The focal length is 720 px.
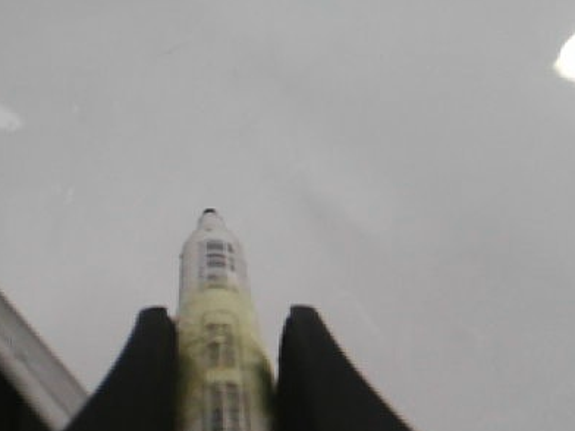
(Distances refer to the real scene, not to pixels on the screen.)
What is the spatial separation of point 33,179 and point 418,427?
190mm

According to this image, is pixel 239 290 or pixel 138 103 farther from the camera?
pixel 138 103

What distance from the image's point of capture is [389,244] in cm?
27.9

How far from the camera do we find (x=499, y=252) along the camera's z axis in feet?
0.89

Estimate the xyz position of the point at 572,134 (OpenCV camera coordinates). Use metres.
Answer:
(0.104, -0.030, 0.271)

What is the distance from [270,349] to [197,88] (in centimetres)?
11.3

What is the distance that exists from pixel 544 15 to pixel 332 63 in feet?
0.27

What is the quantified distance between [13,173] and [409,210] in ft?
0.57

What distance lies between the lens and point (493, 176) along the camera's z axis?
0.900ft

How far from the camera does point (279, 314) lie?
0.28 metres

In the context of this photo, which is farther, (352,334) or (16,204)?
(16,204)

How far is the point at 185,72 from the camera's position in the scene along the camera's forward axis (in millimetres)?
307

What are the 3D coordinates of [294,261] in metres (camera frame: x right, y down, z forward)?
(0.002, 0.018, 0.285)

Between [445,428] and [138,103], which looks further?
[138,103]

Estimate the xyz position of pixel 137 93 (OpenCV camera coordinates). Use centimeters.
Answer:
(-6.6, -5.4, 31.0)

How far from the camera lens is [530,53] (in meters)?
0.28

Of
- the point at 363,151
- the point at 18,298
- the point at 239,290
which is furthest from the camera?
the point at 18,298

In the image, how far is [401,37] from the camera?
0.29 m

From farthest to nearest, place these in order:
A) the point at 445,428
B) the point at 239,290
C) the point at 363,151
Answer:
the point at 363,151 > the point at 445,428 > the point at 239,290

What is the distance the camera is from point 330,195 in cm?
28.6

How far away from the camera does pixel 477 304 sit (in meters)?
0.27

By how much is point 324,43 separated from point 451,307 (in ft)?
0.38

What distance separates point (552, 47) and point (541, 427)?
137 millimetres
